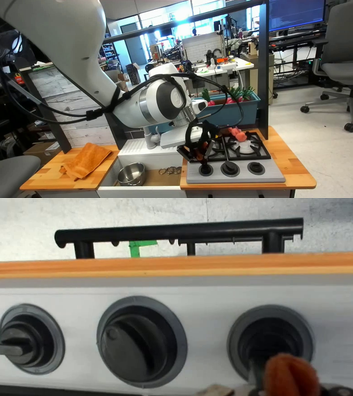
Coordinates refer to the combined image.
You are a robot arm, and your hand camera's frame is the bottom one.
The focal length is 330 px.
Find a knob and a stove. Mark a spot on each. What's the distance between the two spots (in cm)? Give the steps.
Knob: pixel (272, 331), depth ≈ 17.7 cm
Stove: pixel (203, 331), depth ≈ 19.2 cm
Gap across the image ≈ 3.8 cm
Depth gap = 19.2 - 17.7 = 1.5 cm
Straight-line distance = √(gap across the image² + depth gap²) = √(3.8² + 1.5²) = 4.1 cm
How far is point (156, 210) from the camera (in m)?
0.77
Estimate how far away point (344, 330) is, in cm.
17.7
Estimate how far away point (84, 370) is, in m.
0.22
